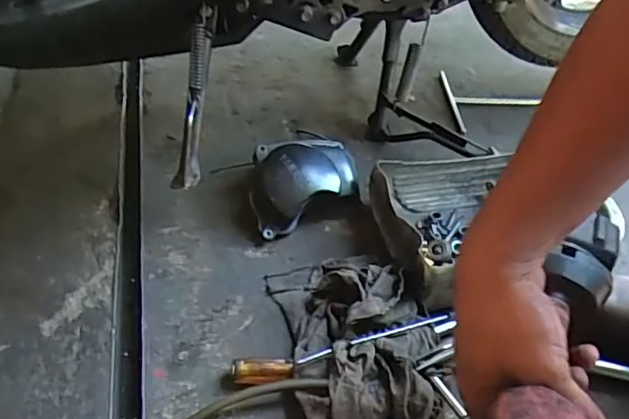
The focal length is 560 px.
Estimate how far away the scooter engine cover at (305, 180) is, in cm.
73.7
